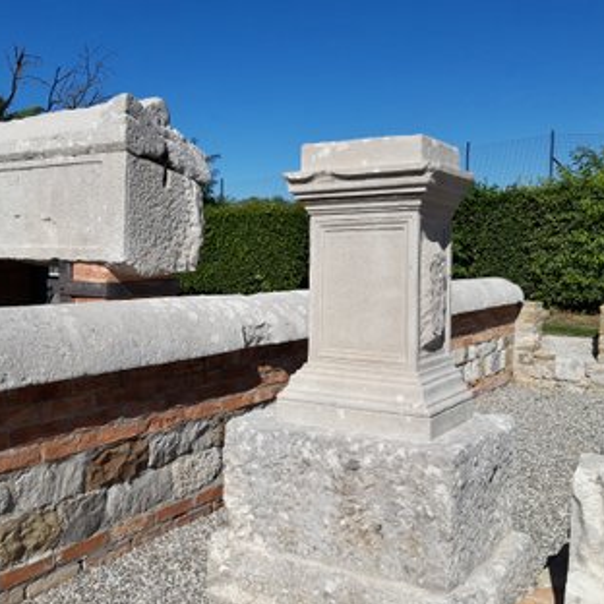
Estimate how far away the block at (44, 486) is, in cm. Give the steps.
Endpoints: (13, 494), (82, 474)
Real size: about 30.8 cm
Size in the image = sqrt((82 - 13)^2 + (494 - 474)^2) = 72 px
Focal length: about 700 px
Distance = focal length * real size / size in the image = 700 * 30.8 / 72 = 299.4 cm
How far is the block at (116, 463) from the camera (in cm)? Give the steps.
Endpoints: (84, 474), (149, 452)
Real size: about 32.0 cm
Size in the image = sqrt((149 - 84)^2 + (474 - 452)^2) = 69 px
Distance = focal length * real size / size in the image = 700 * 32.0 / 69 = 324.6 cm
